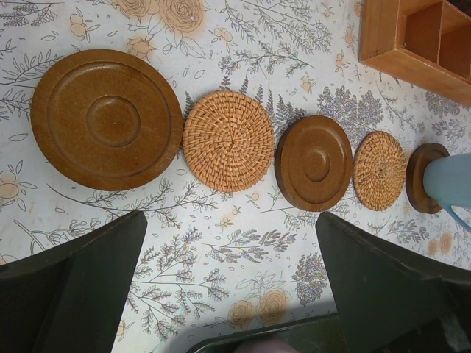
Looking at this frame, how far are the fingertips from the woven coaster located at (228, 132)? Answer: 13.9 cm away.
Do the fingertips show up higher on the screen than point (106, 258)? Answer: Yes.
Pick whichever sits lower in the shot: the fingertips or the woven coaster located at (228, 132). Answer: The fingertips are lower in the shot.
